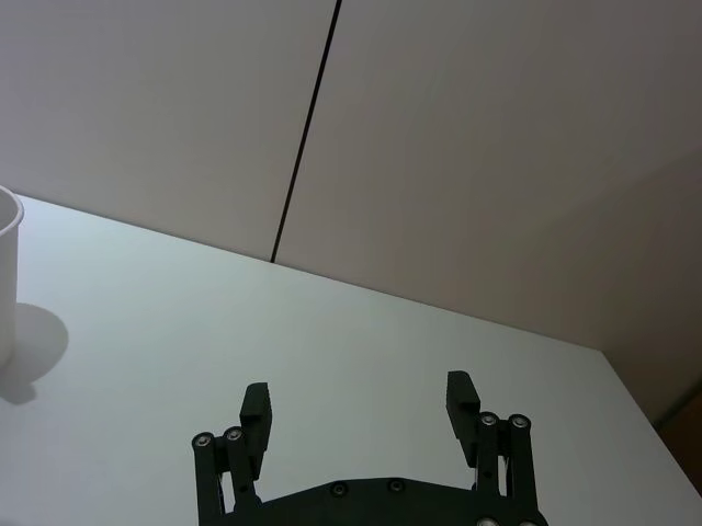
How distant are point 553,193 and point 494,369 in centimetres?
18.6

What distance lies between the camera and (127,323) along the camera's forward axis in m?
0.348

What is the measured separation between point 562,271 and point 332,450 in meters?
0.317

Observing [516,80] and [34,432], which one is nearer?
[34,432]

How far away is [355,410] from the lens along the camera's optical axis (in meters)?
0.352

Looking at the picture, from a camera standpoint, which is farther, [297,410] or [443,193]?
[443,193]

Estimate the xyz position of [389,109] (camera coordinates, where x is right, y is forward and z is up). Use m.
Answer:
(0.037, 0.387, 0.139)

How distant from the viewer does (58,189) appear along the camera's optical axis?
446mm

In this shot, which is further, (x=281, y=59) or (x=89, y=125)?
(x=89, y=125)

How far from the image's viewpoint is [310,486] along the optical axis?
0.292m

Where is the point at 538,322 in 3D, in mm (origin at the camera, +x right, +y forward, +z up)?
(226, 513, -71)

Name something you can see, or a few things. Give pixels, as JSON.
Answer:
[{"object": "cup", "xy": [6, 275]}]

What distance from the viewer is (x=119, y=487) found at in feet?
0.839

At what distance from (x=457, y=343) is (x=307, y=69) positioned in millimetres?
305

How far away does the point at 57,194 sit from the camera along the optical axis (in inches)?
17.69

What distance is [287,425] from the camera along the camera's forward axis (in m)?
0.322

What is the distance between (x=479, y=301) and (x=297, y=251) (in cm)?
21.8

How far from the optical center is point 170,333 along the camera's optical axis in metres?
0.353
